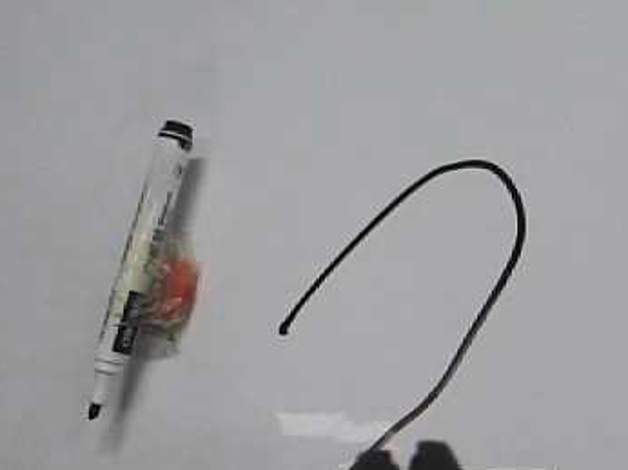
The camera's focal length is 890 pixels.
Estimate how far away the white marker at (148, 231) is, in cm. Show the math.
Actual span ≈ 13.5 cm
Edge pixels: (95, 416), (180, 123)
Span in pixels = sqrt((180 - 95)^2 + (416 - 123)^2) = 305 px
Distance = focal length * actual span / span in pixels = 890 * 13.5 / 305 = 39.4 cm
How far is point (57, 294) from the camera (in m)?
0.448
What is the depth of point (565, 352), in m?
0.319
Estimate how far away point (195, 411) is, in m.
0.390
